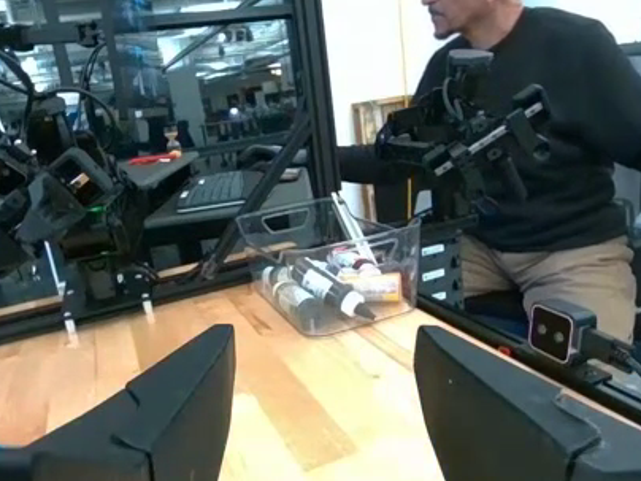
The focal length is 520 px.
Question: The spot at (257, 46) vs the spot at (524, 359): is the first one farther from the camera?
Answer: yes

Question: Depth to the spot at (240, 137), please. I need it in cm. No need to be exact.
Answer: 354

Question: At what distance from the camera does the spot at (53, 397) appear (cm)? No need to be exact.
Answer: 50

